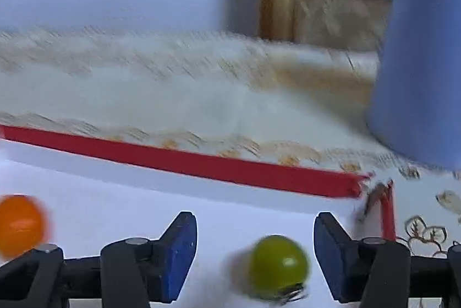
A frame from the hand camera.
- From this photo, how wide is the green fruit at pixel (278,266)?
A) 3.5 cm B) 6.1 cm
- A
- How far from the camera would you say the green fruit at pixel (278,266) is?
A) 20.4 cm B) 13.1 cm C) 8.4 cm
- A
